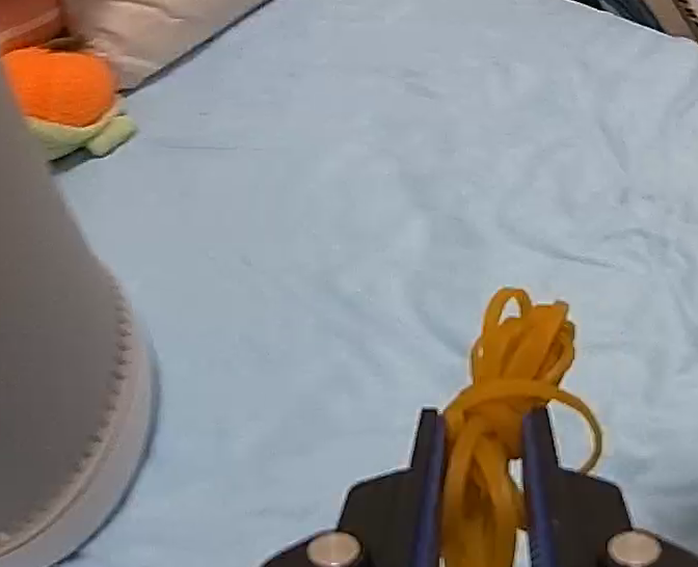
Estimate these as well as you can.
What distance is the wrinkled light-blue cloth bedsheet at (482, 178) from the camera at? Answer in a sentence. The camera depth at the wrinkled light-blue cloth bedsheet at (482, 178) is 51.8 centimeters.
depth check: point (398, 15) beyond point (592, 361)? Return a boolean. true
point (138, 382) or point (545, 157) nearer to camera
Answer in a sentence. Out of point (138, 382) and point (545, 157), closest to the camera is point (138, 382).
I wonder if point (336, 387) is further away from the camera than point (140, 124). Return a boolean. false
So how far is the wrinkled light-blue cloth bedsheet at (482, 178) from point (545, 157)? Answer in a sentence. distance from the wrinkled light-blue cloth bedsheet at (482, 178) to point (545, 157) is roughly 6.4 centimeters
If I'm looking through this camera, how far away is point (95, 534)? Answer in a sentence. The distance between the lens and point (95, 534) is 34.7 centimeters.
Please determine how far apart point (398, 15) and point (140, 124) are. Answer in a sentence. Point (398, 15) and point (140, 124) are 33.0 centimeters apart.
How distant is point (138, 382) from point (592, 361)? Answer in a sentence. Point (592, 361) and point (138, 382) are 28.7 centimeters apart.
